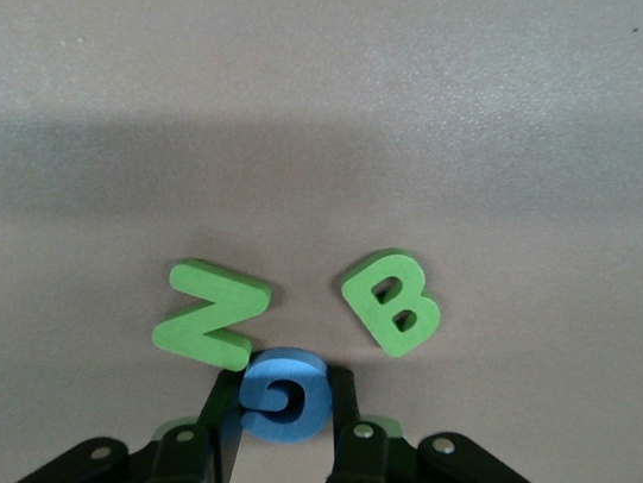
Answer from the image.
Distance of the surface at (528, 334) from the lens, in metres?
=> 0.158
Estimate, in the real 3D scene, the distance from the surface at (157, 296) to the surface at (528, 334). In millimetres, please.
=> 125
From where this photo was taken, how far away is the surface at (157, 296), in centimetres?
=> 15.0
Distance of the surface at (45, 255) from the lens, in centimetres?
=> 14.5
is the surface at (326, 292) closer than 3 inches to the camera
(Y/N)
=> N
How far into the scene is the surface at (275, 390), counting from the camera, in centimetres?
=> 15.3
